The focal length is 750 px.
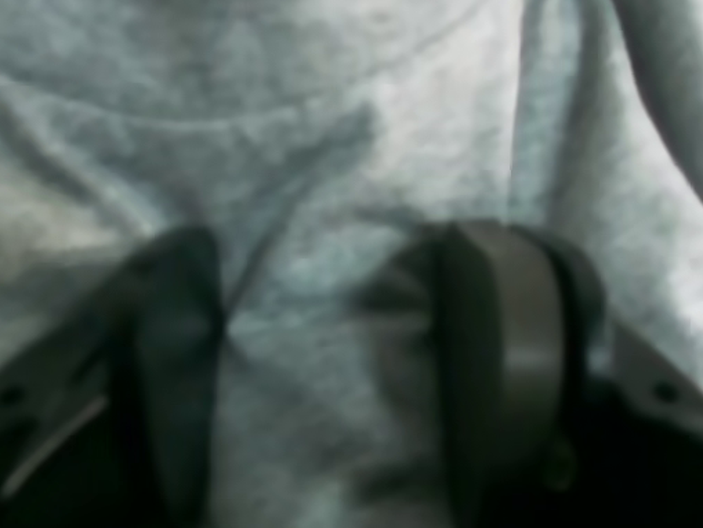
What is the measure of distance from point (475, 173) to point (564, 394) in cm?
4.2

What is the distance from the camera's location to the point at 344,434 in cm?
10.6

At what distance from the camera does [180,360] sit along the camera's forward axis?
98 mm

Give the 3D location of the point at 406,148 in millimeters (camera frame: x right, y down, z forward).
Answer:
(8, -17, 115)

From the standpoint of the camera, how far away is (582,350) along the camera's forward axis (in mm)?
85

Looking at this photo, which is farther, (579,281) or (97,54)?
(97,54)

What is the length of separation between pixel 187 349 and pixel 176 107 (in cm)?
3.9

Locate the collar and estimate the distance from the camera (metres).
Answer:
(227, 80), 0.116 metres

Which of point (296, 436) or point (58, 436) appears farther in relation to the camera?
point (296, 436)

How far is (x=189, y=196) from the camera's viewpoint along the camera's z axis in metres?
0.116

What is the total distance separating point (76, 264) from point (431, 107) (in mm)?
58

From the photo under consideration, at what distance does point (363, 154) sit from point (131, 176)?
3.6cm

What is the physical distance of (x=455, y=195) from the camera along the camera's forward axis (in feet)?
0.377

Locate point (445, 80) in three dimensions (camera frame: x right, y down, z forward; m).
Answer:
(0.014, -0.028, 0.117)

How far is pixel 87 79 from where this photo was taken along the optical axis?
0.117 m

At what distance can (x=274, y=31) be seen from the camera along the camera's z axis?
0.115 m

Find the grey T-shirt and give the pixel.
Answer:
[4,161]

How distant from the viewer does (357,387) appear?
10.8cm
